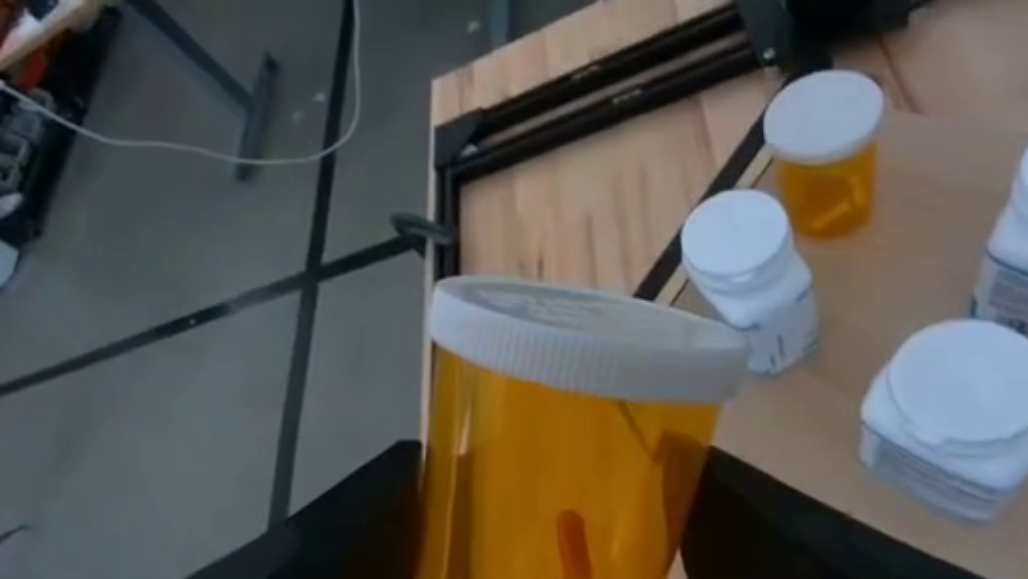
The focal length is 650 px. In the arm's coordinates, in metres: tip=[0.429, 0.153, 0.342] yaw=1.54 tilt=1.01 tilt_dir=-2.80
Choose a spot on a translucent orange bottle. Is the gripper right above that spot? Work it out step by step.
Translucent orange bottle: pixel (587, 377)
Going straight down, the gripper lands at: (557, 476)
Gap right in the image ≈ 0.019 m
Gap up in the image ≈ -0.003 m
Image right, in the arm's axes = (cos(yaw), sin(yaw)) = (cos(1.54), sin(1.54)) = (0.031, 1.000)
Image up, in the arm's axes = (-sin(yaw), cos(yaw)) = (-1.000, 0.031)
Move = gap right × image right + gap up × image up = 0.019 × (0.031, 1.000) + (-0.003) × (-1.000, 0.031) = (0.004, 0.019) m
New position = tip + move = (0.429, 0.153) + (0.004, 0.019) = (0.433, 0.172) m
Distance to move = √(0.004² + 0.019²) = 0.019 m
Lined up (within 0.02 m)? 0.019 < 0.02, so yes
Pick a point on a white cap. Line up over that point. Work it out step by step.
White cap: pixel (575, 339)
Going straight down, the gripper lands at: (557, 476)
Gap right in the image ≈ 0.020 m
Gap up in the image ≈ 0.000 m
Image right, in the arm's axes = (cos(yaw), sin(yaw)) = (cos(1.54), sin(1.54)) = (0.031, 1.000)
Image up, in the arm's axes = (-sin(yaw), cos(yaw)) = (-1.000, 0.031)
Move = gap right × image right + gap up × image up = 0.020 × (0.031, 1.000) + 0.000 × (-1.000, 0.031) = (0.001, 0.020) m
New position = tip + move = (0.429, 0.153) + (0.001, 0.020) = (0.430, 0.173) m
Distance to move = √(0.001² + 0.020²) = 0.02002 m
Lined up to begin with (within 0.02 m)? 0.02002 ≥ 0.02, so no
